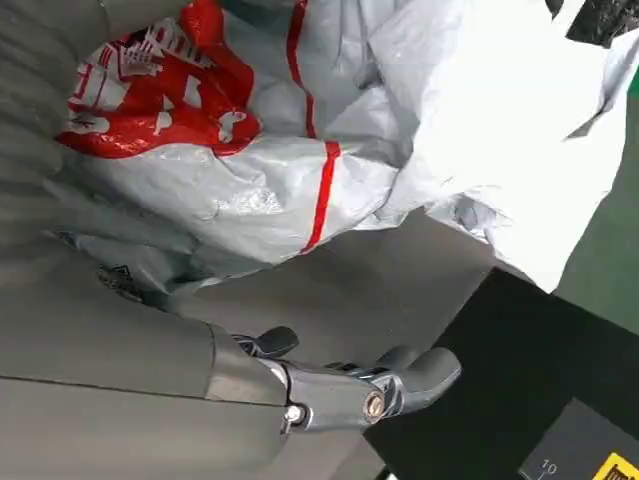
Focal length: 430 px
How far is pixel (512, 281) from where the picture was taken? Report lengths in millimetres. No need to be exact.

280 millimeters

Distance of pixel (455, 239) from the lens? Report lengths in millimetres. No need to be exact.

261 millimeters

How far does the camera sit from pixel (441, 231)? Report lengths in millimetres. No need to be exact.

253 millimeters

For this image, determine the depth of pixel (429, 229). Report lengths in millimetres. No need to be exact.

248 millimeters

